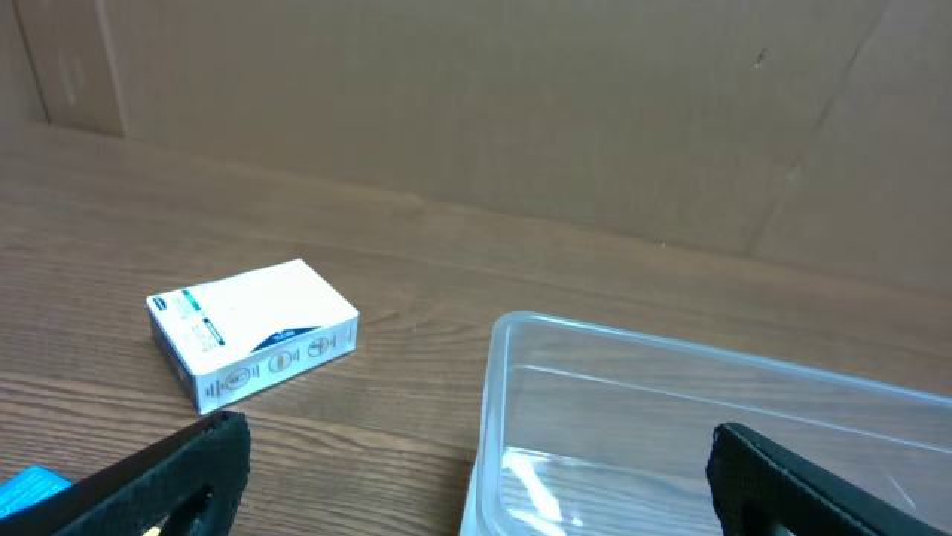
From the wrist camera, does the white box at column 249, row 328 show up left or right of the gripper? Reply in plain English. Relative to the end effector, the white box at column 249, row 328 falls on the left.
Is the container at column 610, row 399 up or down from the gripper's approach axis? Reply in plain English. In the tool frame, the vertical direction toward the container at column 610, row 399 is down.
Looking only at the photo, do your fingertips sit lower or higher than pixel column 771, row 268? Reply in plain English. In the photo, the fingertips appear lower than pixel column 771, row 268.
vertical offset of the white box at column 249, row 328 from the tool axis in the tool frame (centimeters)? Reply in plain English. The up/down move of the end effector in its own frame that lines it up with the white box at column 249, row 328 is 9.1 centimeters down.
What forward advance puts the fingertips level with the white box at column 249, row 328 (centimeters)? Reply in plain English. Along the gripper's pointing direction, the white box at column 249, row 328 lies ahead of the fingertips by 18.0 centimeters.
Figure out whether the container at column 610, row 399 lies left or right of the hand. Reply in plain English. The side of the gripper that the container at column 610, row 399 is on is the right.
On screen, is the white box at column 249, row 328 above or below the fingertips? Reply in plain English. The white box at column 249, row 328 appears above the fingertips in the 2D image.
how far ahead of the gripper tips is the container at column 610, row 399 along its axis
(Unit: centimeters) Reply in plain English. In the pointing direction, the distance still to close between the jaws and the container at column 610, row 399 is 14.7 centimeters.
